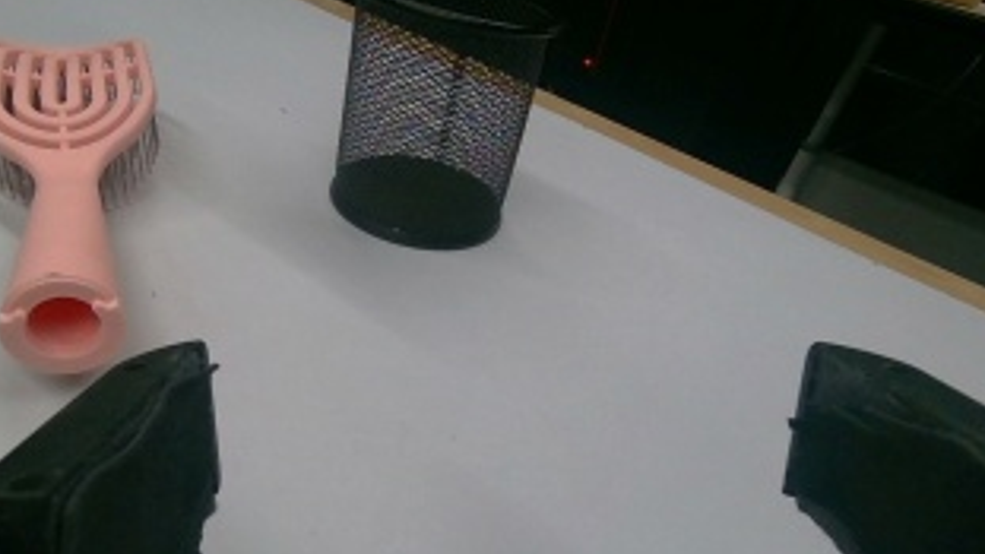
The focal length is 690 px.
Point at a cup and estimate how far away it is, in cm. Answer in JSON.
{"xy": [454, 33], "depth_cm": 25.0}
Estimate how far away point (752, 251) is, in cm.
37.1
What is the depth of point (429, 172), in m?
0.285
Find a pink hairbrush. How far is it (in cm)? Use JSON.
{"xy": [55, 106], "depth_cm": 27.0}
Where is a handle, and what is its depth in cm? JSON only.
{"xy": [64, 321], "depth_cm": 19.3}
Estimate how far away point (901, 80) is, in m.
1.422
